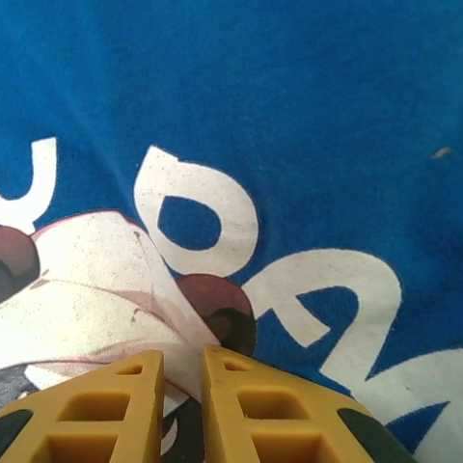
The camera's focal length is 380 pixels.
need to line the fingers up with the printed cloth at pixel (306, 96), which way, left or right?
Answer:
Looks like right.
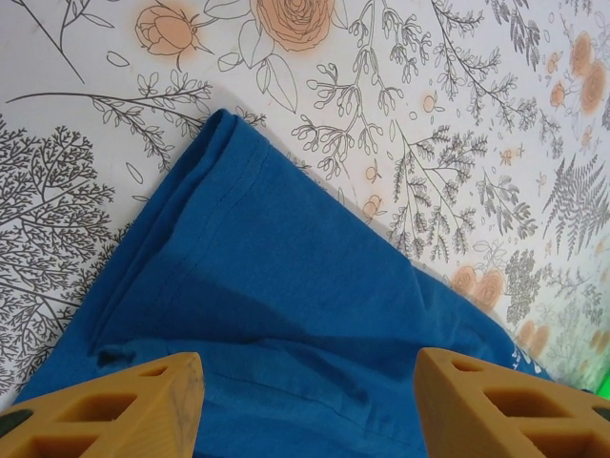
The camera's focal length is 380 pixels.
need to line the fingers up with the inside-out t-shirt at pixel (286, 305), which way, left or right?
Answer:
Looks like left.
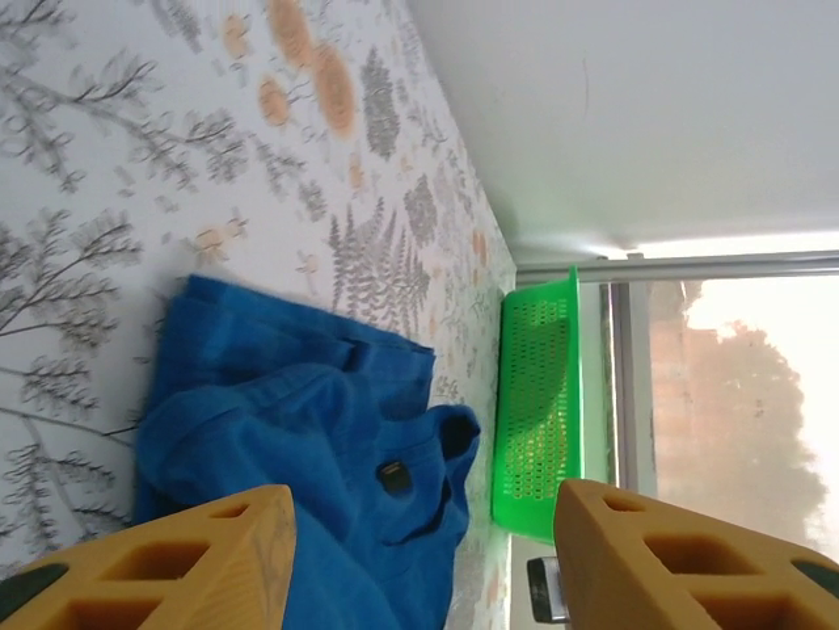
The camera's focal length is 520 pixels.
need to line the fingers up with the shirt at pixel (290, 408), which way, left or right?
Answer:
Looks like left.
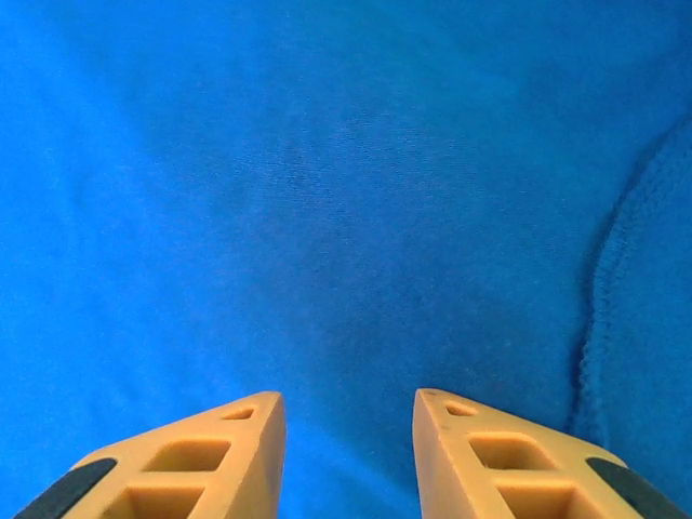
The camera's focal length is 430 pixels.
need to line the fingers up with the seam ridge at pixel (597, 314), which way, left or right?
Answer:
Looks like right.
